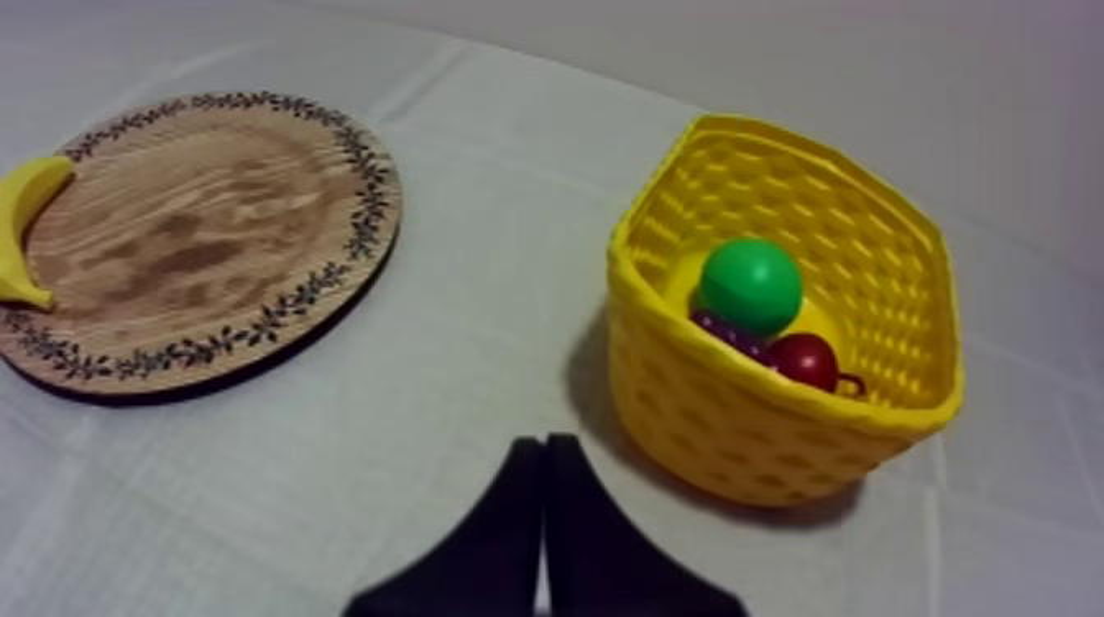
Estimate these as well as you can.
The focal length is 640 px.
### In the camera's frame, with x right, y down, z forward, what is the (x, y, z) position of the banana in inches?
[-14.2, -3.4, 12.1]

